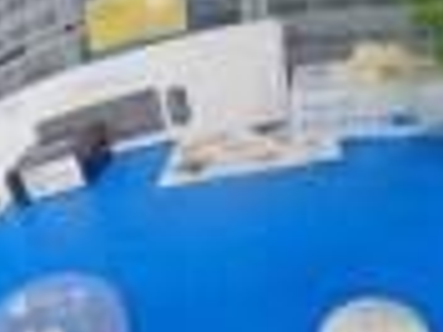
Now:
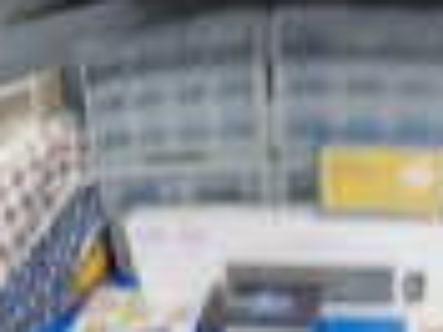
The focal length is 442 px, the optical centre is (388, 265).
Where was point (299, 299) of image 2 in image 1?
[82, 135]
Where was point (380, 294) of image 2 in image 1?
[154, 120]
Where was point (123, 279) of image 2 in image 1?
out of view
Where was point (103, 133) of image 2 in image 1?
out of view
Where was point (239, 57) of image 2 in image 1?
out of view
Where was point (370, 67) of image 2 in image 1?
out of view
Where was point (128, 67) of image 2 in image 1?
out of view
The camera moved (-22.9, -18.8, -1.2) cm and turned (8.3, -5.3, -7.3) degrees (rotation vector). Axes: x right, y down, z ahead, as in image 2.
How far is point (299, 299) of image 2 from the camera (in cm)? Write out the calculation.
Same point in image 1: (82, 135)
Lens distortion: too large to triangulate
Depth by eye ≈ 52.4 cm
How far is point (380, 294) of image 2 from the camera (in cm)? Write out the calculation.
Same point in image 1: (154, 120)
Lens distortion: too large to triangulate
Depth by eye ≈ 56.1 cm
